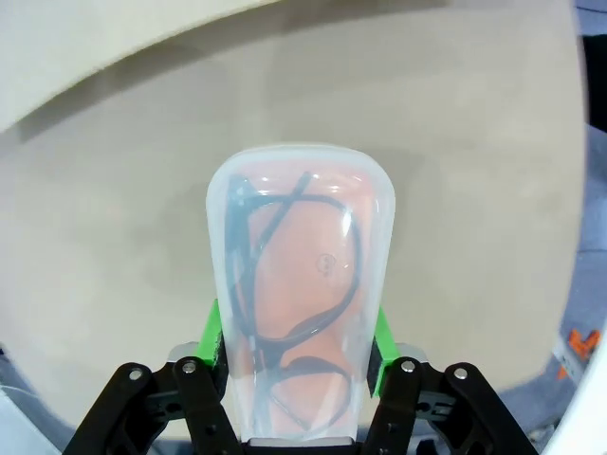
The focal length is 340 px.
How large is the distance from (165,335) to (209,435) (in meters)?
0.206

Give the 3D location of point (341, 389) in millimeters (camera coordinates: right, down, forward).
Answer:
(14, 60, 122)

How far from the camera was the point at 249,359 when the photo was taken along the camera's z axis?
0.117 m

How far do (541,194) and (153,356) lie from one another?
33.6 cm

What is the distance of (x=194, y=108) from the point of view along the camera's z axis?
0.181m

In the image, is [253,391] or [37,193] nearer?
[253,391]

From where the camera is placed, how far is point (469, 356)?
265 millimetres

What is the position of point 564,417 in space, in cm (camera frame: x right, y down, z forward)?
(40.1, 28.3, 35.9)

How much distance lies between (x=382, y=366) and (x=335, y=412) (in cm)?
3.6

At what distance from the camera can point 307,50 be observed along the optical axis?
16.7 cm

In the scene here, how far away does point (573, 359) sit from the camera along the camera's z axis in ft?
1.569

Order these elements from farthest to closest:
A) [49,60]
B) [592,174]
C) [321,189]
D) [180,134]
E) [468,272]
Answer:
[592,174]
[468,272]
[180,134]
[49,60]
[321,189]

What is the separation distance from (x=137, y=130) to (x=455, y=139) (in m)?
0.194

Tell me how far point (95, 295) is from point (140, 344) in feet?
0.192

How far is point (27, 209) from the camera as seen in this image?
0.690 feet

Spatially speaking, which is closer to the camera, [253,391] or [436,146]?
[253,391]

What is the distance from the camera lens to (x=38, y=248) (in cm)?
22.6

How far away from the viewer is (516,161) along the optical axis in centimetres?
19.0

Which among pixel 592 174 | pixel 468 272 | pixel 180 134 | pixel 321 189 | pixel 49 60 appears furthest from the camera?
pixel 592 174

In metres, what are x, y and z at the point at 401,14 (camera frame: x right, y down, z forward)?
(0.054, -0.120, 0.156)

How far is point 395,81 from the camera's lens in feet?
0.568

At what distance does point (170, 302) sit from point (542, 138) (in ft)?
0.949

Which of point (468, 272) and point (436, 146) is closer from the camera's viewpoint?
point (436, 146)
